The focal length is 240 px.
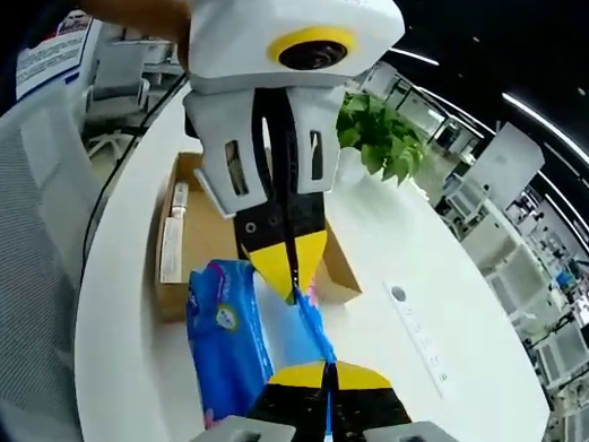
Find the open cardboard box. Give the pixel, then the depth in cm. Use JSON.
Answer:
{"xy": [199, 232], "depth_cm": 39.9}

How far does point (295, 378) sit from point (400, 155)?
2.212 feet

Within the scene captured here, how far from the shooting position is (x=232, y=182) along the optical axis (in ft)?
0.368

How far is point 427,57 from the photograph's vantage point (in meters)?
3.798

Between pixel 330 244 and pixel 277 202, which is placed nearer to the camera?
pixel 277 202

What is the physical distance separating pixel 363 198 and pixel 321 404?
2.401 feet

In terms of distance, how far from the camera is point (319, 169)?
0.126 meters

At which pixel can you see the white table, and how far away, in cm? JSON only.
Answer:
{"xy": [409, 254], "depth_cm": 60.7}

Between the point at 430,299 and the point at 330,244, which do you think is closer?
the point at 330,244

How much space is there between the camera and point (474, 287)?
630mm

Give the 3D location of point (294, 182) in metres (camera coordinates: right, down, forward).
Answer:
(0.000, -0.020, 0.126)

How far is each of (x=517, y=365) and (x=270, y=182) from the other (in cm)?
90.6

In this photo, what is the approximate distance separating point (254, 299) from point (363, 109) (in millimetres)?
596

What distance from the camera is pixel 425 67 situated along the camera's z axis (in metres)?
4.280

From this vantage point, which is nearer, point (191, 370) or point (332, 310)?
point (191, 370)

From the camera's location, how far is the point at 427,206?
3.273 feet

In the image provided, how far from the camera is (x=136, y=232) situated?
1.138 ft

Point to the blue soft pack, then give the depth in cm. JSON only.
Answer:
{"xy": [228, 338], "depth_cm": 12.4}

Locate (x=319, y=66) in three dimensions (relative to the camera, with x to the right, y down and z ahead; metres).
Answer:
(0.006, -0.054, 0.070)

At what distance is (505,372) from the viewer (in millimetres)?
371
